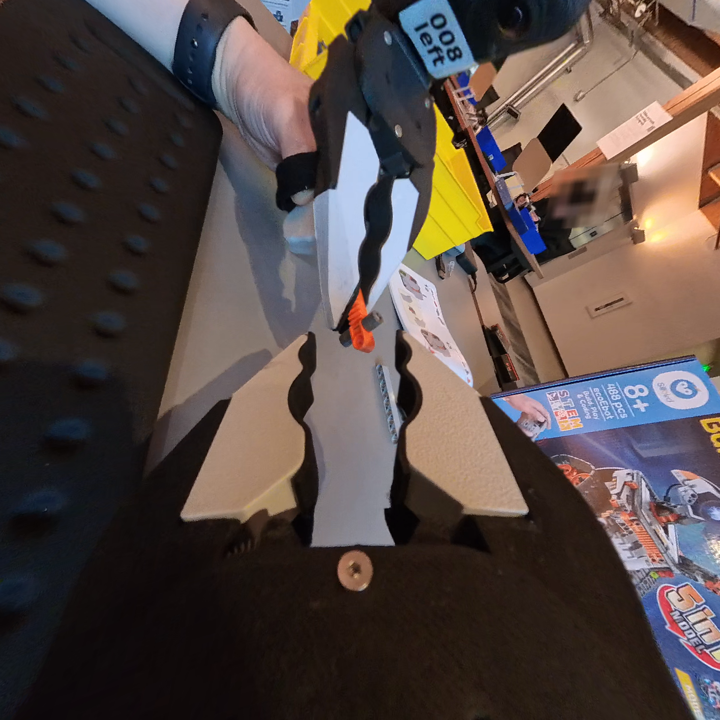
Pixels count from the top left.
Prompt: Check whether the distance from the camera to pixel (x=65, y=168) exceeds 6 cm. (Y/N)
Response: Y

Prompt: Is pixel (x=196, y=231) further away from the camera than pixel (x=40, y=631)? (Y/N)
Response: Y

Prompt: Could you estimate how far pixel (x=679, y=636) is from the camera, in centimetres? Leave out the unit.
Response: 26.7

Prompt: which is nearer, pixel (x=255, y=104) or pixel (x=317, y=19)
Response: pixel (x=255, y=104)

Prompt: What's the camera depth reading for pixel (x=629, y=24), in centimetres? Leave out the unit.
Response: 450.5

